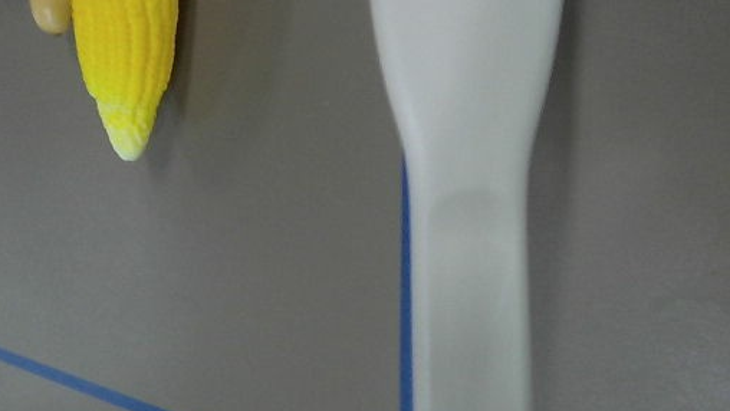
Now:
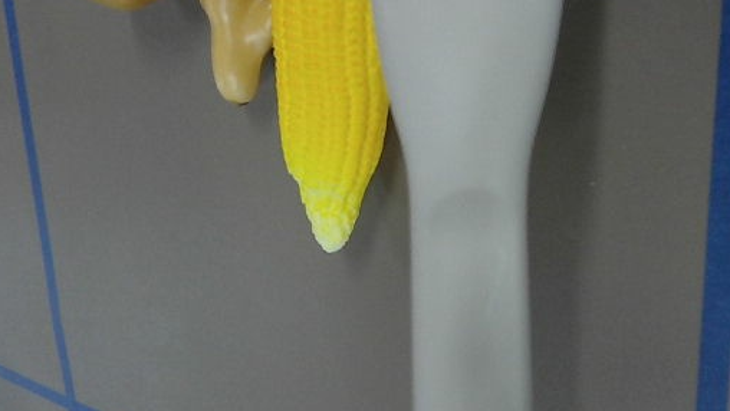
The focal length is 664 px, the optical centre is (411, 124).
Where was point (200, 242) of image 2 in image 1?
[31, 161]
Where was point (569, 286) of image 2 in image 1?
[315, 187]
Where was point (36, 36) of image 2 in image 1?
out of view
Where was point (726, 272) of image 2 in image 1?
hidden
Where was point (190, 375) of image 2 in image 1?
[24, 284]
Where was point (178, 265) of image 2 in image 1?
[13, 183]
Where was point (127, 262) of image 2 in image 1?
out of view
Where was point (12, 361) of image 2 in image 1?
out of view
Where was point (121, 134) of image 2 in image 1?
out of view
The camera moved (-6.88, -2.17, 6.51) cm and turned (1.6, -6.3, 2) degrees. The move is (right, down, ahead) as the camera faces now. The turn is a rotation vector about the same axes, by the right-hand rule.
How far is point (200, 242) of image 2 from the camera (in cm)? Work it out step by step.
Same point in image 1: (31, 161)
Lens distortion: small
Corrected for the turn = (31, 161) rotated by (-1.6, 6.3, -2) degrees = (124, 188)
Shift in x = 124 - 200 = -76 px
Pixels from centre = 124 - 411 = -287 px
Depth = (focal length × move right - pixels from centre × move ahead) / shift = (664 × (-6.88) - (-287) × 6.51) / (-76) = (-4568.32 - (-1868.37)) / (-76) = -2699.95 / (-76) = 35.5 cm
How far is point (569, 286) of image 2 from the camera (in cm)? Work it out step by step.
Same point in image 1: (315, 187)
Lens distortion: small
Corrected for the turn = (315, 187) rotated by (-1.6, 6.3, -2) degrees = (391, 207)
Shift in x = 391 - 569 = -178 px
Pixels from centre = 391 - 411 = -20 px
Depth = (focal length × move right - pixels from centre × move ahead) / shift = (664 × (-6.88) - (-20) × 6.51) / (-178) = (-4568.32 - (-130.2)) / (-178) = -4438.12 / (-178) = 24.9 cm
